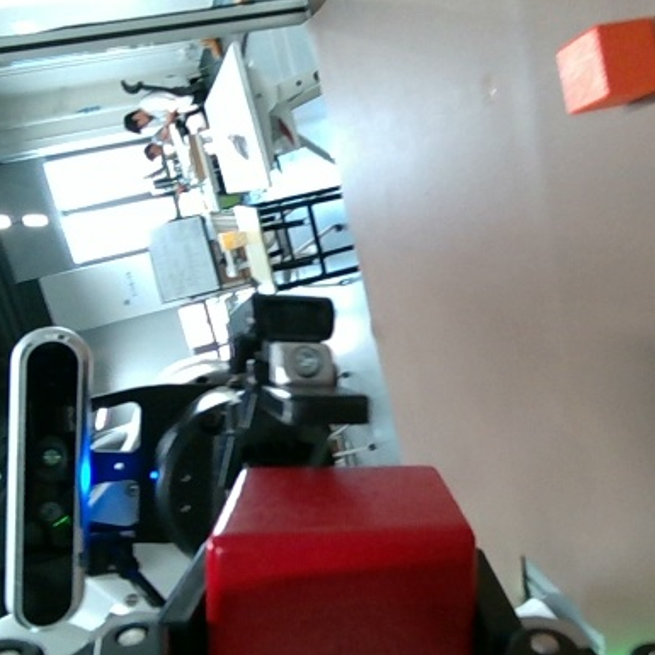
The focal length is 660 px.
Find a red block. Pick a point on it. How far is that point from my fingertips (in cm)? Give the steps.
Where the fingertips would meet: pixel (350, 580), depth ≈ 16.4 cm
Red block: pixel (342, 569), depth ≈ 12.2 cm
Ahead = object depth - fingertip depth = 12.2 - 16.4 = -4.2 cm
Right of the fingertips ≈ 0.1 cm
Down from the fingertips ≈ -1.7 cm
Distance = sqrt(ahead^2 + right^2 + down^2) = sqrt((-4.2)^2 + 0.1^2 + (-1.7)^2) = 4.5 cm
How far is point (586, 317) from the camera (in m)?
0.622
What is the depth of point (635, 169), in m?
0.504
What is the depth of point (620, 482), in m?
0.646
